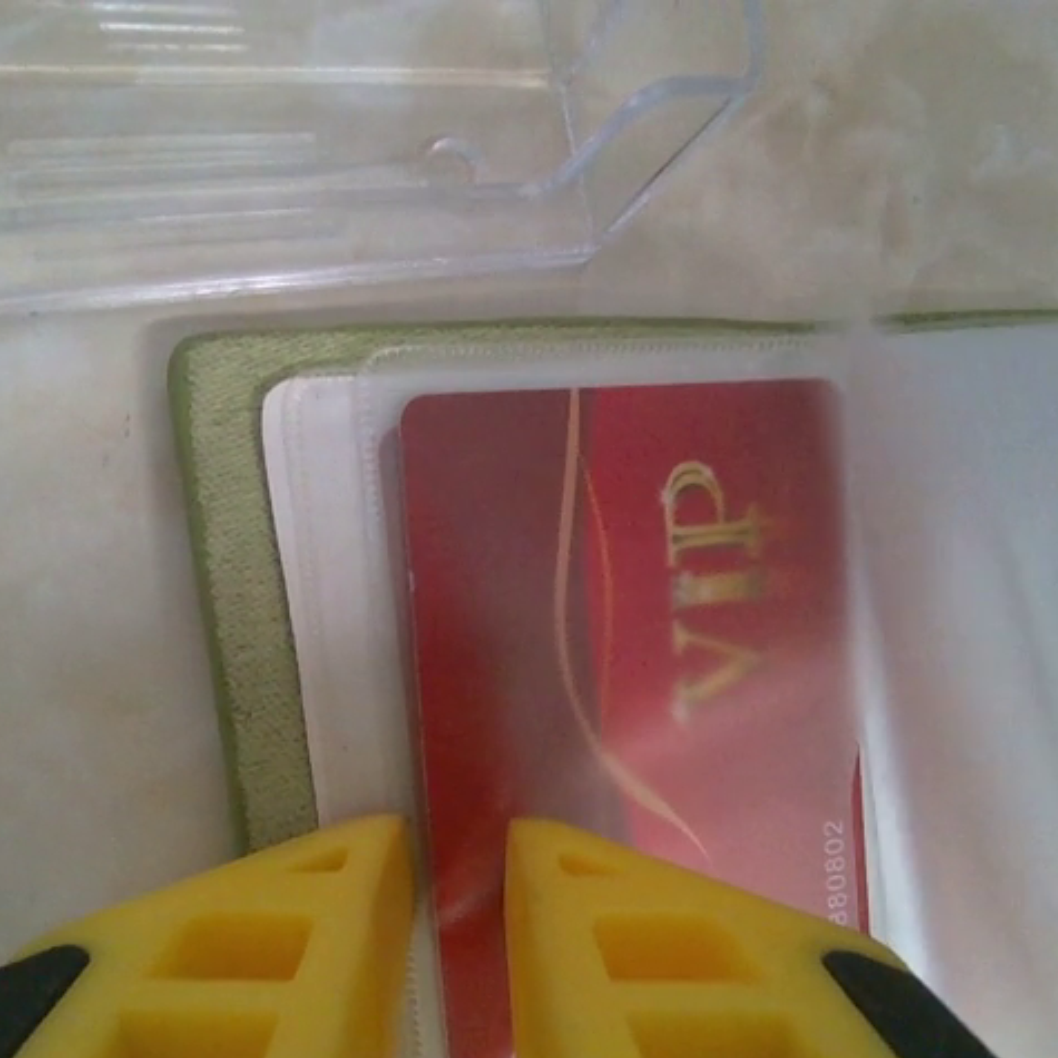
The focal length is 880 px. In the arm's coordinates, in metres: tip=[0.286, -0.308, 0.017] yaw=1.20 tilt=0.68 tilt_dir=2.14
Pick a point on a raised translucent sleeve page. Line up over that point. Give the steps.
Raised translucent sleeve page: pixel (1003, 627)
Going straight down, the gripper lands at: (443, 857)
Error right in the image ≈ 0.092 m
Error up in the image ≈ 0.025 m
Image right, in the arm's axes = (cos(yaw), sin(yaw)) = (cos(1.20), sin(1.20)) = (0.362, 0.932)
Image up, in the arm's axes = (-sin(yaw), cos(yaw)) = (-0.932, 0.362)
Move = error right × image right + error up × image up = 0.092 × (0.362, 0.932) + 0.025 × (-0.932, 0.362) = (0.010, 0.095) m
New position = tip + move = (0.286, -0.308) + (0.010, 0.095) = (0.296, -0.213) m
Distance to move = √(0.010² + 0.095²) = 0.096 m
Lined up before the move (within 0.02 m)? 0.096 ≥ 0.02, so no
